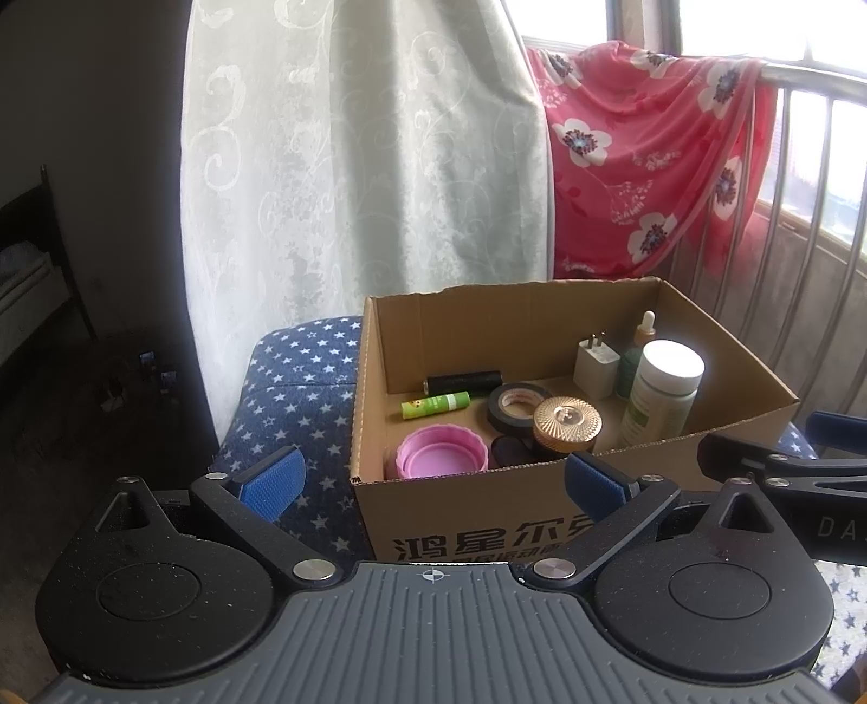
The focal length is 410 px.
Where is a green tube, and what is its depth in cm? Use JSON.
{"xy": [435, 404], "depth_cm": 38.9}
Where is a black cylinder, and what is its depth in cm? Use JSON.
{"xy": [464, 382], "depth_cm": 40.6}
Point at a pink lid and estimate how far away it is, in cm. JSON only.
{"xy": [442, 458], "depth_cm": 34.1}
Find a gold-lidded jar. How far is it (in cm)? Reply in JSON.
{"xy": [568, 424], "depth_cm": 31.5}
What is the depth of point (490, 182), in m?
1.03
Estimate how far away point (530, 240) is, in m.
1.14
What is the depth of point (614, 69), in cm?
115.5
